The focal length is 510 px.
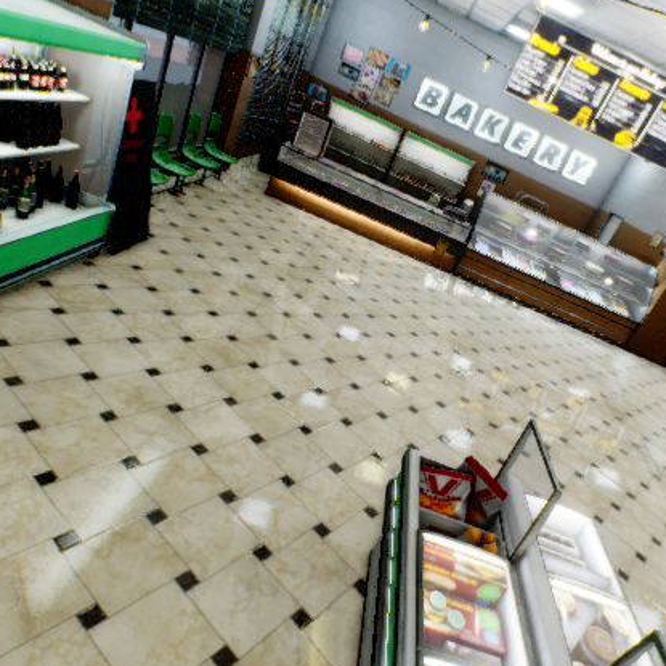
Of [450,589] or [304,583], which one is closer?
[450,589]

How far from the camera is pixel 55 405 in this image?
3.54 metres

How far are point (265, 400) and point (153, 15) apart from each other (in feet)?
15.6

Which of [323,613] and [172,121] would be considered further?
[172,121]

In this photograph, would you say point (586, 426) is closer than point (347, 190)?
Yes

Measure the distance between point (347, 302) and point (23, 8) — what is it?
4308 mm

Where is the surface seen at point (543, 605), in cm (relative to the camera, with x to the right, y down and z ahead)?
(93, 119, 216)

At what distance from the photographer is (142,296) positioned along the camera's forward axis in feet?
16.8

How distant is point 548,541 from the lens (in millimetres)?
2886

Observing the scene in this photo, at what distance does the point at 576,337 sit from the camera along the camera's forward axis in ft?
31.5

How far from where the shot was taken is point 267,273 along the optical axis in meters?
6.71

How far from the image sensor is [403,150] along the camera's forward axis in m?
14.2

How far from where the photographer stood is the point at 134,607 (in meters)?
2.58

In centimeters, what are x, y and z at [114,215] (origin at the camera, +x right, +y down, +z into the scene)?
(-206, -113, 524)

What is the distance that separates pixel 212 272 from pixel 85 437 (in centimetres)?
309

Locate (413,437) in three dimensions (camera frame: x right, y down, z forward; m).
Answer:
(0.75, 0.95, 4.62)

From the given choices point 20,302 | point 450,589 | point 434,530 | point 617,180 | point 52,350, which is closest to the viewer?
point 450,589

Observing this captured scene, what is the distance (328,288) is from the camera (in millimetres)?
7050

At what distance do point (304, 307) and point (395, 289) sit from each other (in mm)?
2292

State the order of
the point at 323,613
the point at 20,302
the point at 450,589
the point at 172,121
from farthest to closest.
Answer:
the point at 172,121 > the point at 20,302 > the point at 323,613 > the point at 450,589

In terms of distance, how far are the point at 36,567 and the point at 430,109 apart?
45.7 feet

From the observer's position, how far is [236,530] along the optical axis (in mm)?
3136

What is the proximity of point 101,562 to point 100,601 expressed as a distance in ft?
0.68
